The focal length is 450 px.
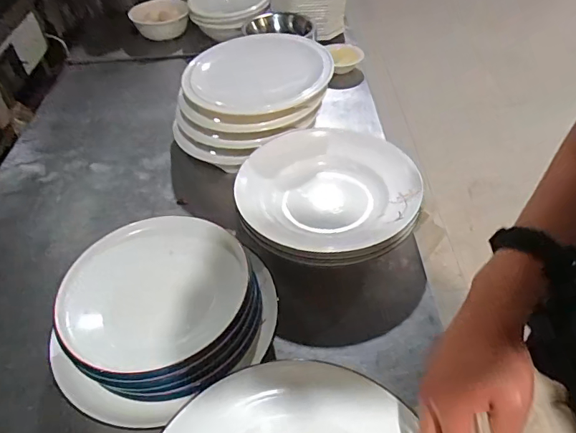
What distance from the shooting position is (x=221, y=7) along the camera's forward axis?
1.322 m

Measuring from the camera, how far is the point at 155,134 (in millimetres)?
1025

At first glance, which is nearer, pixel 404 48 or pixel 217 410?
pixel 217 410

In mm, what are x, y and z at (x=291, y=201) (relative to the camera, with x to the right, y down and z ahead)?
(7, -26, 763)

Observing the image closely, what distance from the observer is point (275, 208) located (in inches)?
28.84

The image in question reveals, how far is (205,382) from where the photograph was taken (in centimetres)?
52.7

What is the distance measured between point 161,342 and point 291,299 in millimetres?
270

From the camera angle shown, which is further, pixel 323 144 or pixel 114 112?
pixel 114 112

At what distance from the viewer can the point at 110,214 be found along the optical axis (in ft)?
2.682

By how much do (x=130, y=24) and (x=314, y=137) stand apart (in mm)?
784

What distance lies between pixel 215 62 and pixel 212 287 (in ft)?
1.734

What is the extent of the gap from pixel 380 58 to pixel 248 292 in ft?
4.099

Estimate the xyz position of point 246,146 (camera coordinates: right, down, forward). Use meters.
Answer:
(-0.079, -0.132, 0.856)

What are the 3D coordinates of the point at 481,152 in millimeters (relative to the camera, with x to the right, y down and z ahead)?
(814, -270, 1905)

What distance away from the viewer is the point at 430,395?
15.04 inches

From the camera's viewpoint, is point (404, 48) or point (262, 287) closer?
point (262, 287)

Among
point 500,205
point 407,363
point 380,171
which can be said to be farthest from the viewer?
point 500,205

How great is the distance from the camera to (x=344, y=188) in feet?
2.604

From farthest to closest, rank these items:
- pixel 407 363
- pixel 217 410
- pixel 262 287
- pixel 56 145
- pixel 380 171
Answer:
pixel 56 145, pixel 380 171, pixel 262 287, pixel 407 363, pixel 217 410

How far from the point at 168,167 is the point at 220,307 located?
1.548 feet

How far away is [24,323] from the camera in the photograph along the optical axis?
68.4 centimetres

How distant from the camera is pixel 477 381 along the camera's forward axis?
0.371 m

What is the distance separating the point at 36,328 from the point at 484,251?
1.436 m
